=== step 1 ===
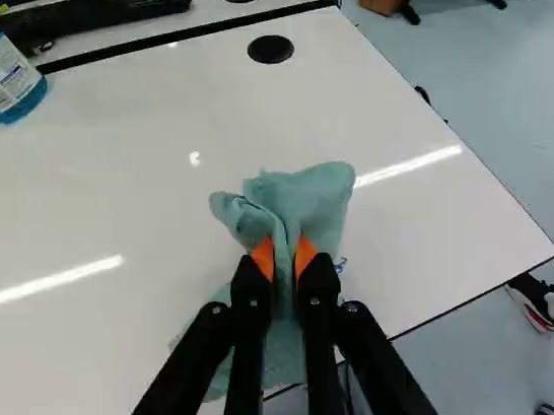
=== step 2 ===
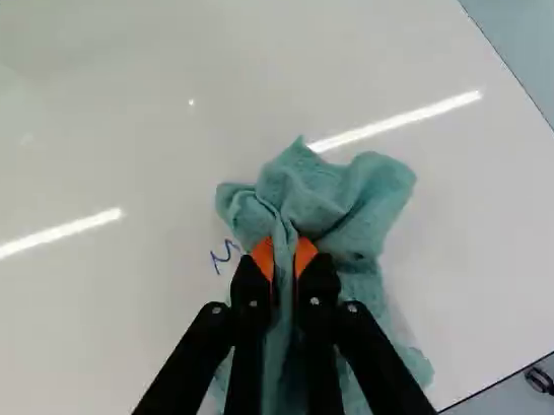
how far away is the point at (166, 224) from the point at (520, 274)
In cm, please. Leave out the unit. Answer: 31.5
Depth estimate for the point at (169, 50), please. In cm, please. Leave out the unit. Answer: 27.0
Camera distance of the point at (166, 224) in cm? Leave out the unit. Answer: 22.2
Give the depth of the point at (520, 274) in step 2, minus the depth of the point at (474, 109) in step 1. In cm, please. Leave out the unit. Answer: -123.7
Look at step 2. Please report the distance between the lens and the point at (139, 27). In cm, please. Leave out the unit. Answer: 27.9
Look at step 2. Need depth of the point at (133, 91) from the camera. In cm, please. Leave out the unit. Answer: 25.8
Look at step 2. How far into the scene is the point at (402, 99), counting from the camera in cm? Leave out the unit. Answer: 24.7
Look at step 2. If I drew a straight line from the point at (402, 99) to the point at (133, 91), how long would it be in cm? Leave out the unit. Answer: 28.3
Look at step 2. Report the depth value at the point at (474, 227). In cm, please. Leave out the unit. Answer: 21.3
